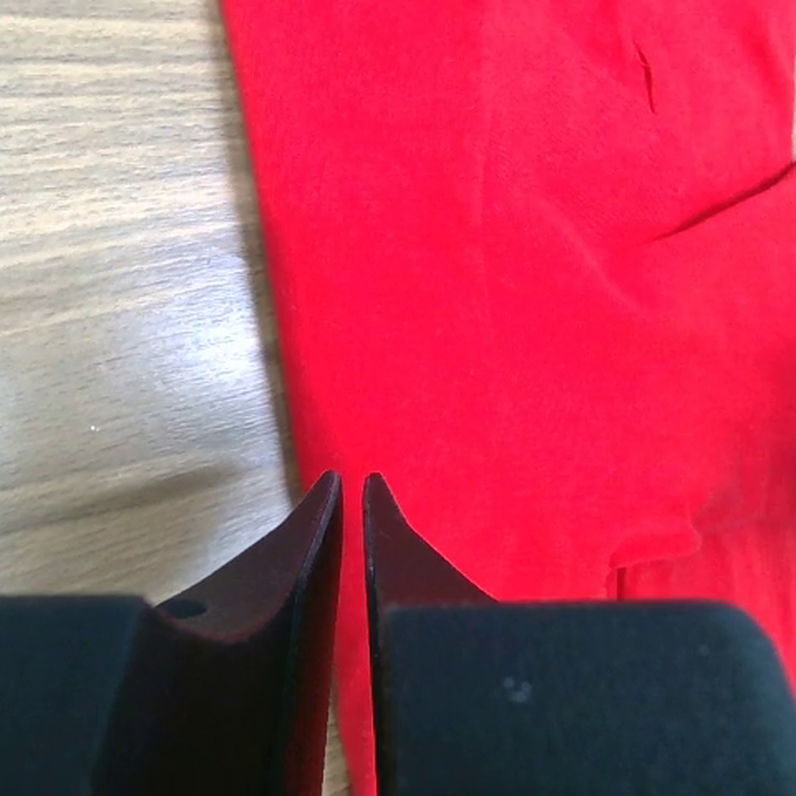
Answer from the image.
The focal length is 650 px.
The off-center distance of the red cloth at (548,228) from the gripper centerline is 6 cm to the right.
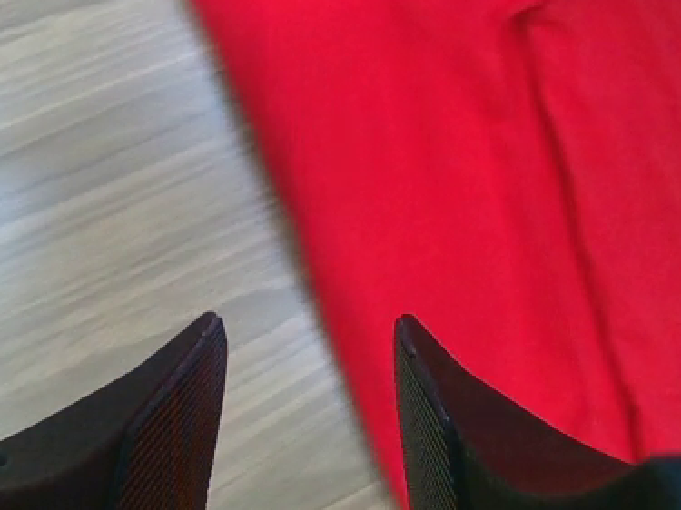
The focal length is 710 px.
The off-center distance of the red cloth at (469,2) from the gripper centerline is 6 cm to the right.
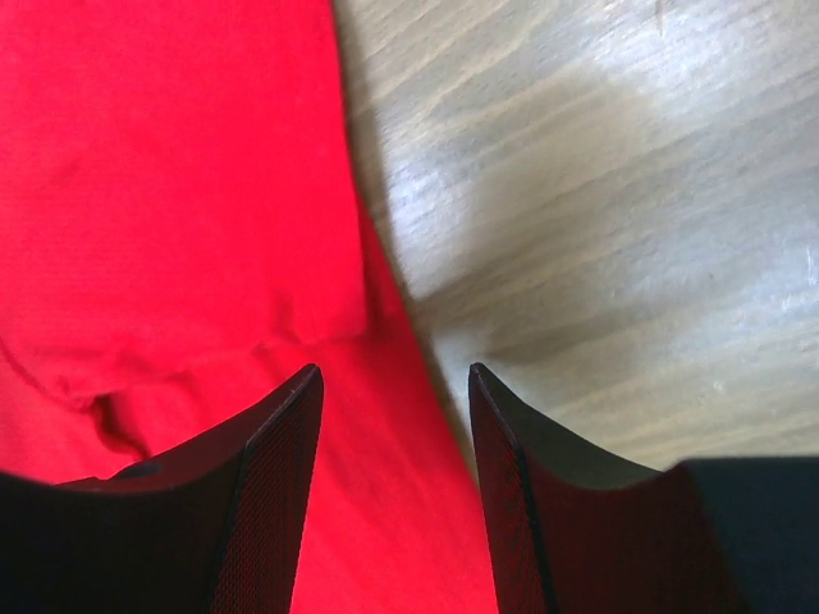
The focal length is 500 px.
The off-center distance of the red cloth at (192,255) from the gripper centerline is 7 cm to the left.
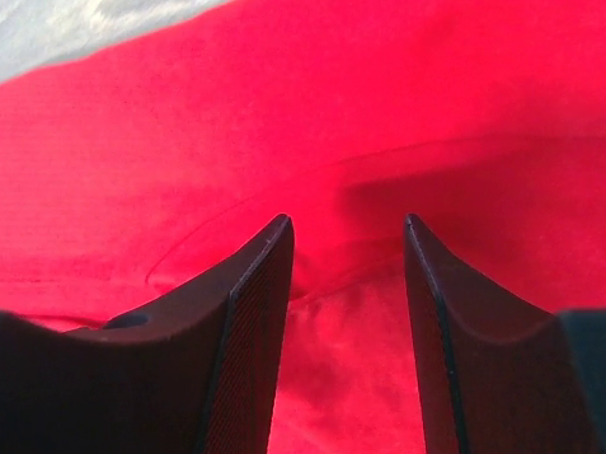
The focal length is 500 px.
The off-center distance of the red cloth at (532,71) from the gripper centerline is 5 cm to the right.
